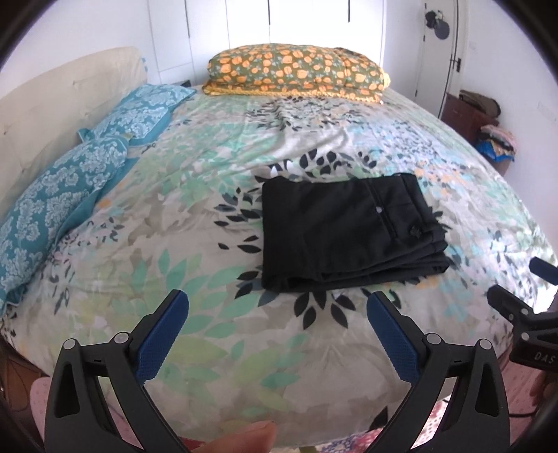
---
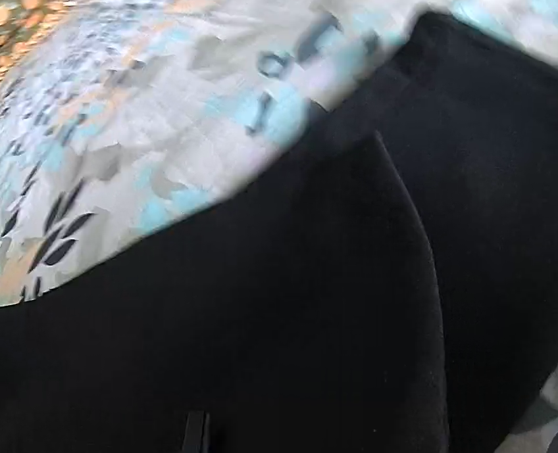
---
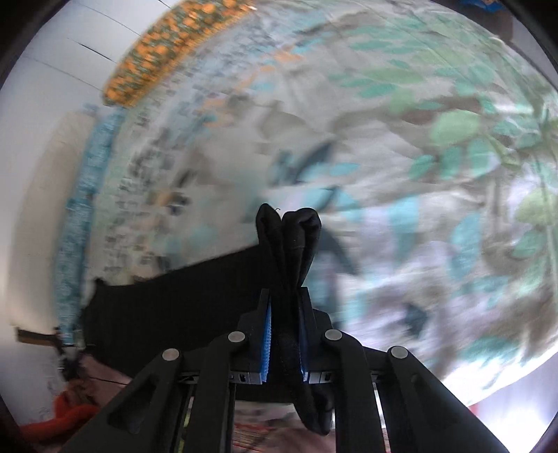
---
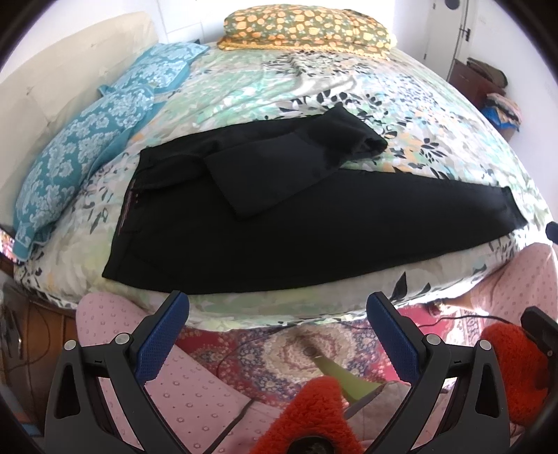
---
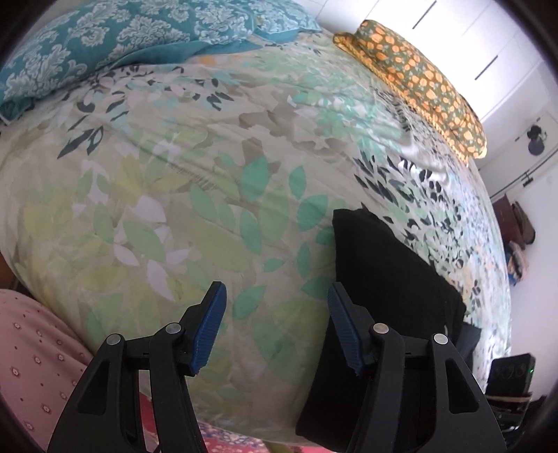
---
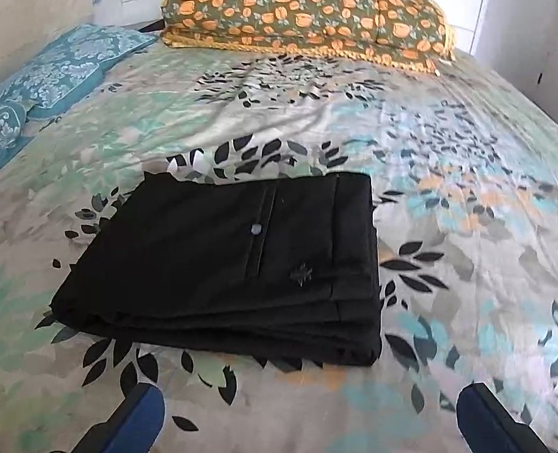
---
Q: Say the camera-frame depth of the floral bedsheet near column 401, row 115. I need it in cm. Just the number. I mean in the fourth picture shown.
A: 46.8
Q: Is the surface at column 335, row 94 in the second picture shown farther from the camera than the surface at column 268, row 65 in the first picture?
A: No
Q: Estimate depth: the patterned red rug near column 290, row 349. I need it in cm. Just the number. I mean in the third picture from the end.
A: 59.4
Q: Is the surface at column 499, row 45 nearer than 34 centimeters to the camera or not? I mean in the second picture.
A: Yes
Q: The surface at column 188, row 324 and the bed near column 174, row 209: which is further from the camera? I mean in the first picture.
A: bed near column 174, row 209
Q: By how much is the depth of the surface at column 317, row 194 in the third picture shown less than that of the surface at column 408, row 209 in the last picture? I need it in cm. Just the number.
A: 24.8
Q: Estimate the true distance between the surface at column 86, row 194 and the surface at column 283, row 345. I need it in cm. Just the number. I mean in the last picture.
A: 39.2
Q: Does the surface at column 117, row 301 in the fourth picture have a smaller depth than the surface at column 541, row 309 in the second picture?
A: No
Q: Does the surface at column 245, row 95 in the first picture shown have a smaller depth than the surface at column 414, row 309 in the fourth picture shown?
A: No
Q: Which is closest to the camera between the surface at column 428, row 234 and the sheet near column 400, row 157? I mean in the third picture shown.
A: surface at column 428, row 234
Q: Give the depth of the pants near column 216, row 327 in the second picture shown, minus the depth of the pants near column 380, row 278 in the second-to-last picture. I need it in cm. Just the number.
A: -4.0
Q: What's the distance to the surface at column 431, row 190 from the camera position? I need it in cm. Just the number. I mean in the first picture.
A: 43.9
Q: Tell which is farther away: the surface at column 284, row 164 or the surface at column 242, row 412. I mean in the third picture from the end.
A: surface at column 284, row 164
